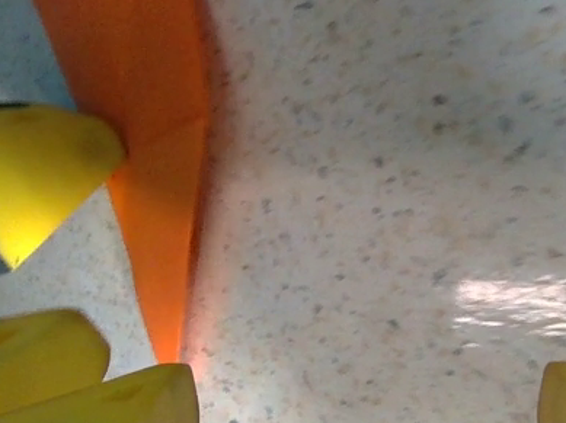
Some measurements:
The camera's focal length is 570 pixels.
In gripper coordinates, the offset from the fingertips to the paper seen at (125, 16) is 0.072 metres to the left, 0.041 metres up and 0.106 metres forward.
